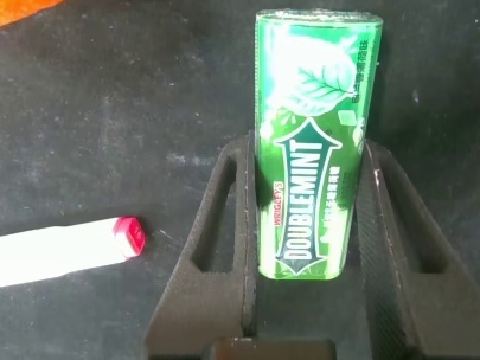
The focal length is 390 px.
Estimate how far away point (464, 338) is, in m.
0.067
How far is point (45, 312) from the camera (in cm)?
15.5
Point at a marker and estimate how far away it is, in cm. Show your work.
Pixel: (34, 255)
Edges: (15, 233), (24, 282)
Apparent size = √((24 - 15)² + (282 - 233)²) = 50 px
Real size ≈ 1.7 cm
Depth = focal length · real size / apparent size = 390 · 1.7 / 50 = 13.3 cm
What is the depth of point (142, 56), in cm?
10.3
